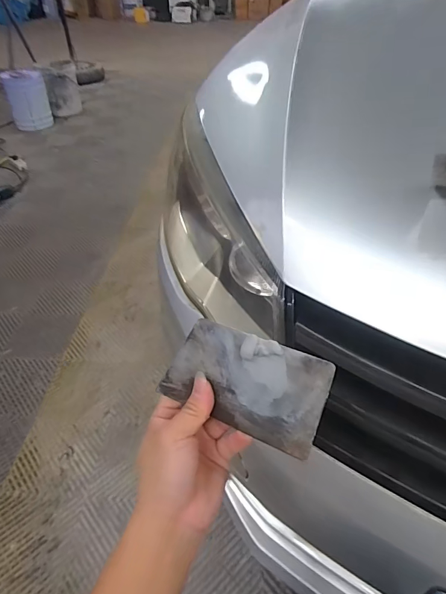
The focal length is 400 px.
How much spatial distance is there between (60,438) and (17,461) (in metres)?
0.111

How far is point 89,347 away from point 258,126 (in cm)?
100.6

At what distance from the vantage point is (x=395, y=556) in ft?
1.685

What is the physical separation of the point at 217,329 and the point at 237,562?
0.736 m

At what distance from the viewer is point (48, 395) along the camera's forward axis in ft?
3.800

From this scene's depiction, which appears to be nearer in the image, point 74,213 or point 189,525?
point 189,525

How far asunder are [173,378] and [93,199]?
1.795 meters

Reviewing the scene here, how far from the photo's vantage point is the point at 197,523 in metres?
0.292

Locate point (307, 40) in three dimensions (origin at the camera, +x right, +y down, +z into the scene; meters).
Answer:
(0.121, -0.367, 0.570)

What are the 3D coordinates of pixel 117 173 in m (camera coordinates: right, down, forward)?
(-0.555, -0.646, 2.094)

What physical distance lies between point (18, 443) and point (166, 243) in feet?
2.455

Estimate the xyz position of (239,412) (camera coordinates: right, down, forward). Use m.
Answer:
(0.013, 0.090, 0.309)

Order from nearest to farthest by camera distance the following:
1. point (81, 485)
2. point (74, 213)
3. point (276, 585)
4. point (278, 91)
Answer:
point (278, 91) → point (276, 585) → point (81, 485) → point (74, 213)

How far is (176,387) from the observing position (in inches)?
13.28

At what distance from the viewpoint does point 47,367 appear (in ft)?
3.999

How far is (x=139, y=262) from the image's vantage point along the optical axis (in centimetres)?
159.1

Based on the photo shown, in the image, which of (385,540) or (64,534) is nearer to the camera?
(385,540)

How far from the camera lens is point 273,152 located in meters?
0.444

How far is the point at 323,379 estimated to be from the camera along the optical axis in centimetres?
27.7

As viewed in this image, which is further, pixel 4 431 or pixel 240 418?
pixel 4 431

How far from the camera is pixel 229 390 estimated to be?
1.025ft

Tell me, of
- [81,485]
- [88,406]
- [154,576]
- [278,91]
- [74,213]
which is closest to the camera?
[154,576]

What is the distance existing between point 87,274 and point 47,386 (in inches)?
20.78
